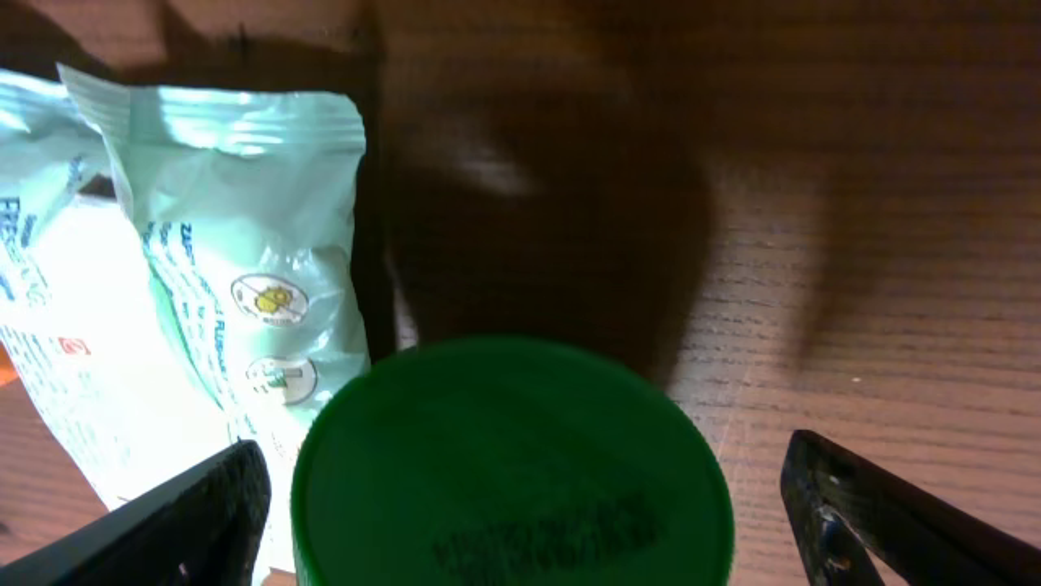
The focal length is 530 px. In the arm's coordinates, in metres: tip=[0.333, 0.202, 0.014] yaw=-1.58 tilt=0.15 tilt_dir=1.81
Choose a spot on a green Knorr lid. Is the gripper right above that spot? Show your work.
Green Knorr lid: at (505, 466)
Where the gripper would land: (533, 392)
Error right in the image ≈ 0.000 m
Error up in the image ≈ 0.014 m (measured in the arm's xy plane; from this camera angle, the point appears below the landing spot)
Image right, in the arm's axes = (cos(yaw), sin(yaw)) = (cos(-1.58), sin(-1.58)) = (-0.009, -1.000)
Image up, in the arm's axes = (-sin(yaw), cos(yaw)) = (1.000, -0.009)
Move = error right · image right + error up · image up = 0.000 · (-0.009, -1.000) + 0.014 · (1.000, -0.009) = (0.014, 0.000) m
New position = tip + move = (0.333, 0.202) + (0.014, 0.000) = (0.347, 0.202) m
Length of the move = √(0.014² + 0.000²) = 0.014 m
Lined up (within 0.02 m)? 0.014 < 0.02, so yes
